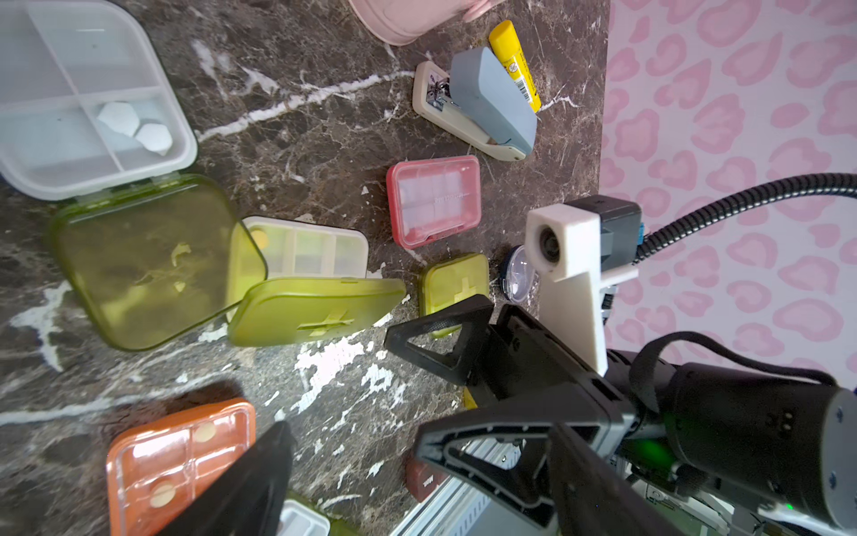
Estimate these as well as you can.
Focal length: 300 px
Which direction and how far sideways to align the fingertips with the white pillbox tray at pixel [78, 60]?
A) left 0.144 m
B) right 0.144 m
A) left 0.144 m

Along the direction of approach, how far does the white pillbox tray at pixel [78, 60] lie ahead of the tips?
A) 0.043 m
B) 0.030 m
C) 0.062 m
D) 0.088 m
D) 0.088 m

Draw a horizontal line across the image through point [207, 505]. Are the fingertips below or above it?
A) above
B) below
A) above

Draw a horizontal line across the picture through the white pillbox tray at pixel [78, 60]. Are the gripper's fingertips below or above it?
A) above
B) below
B) below

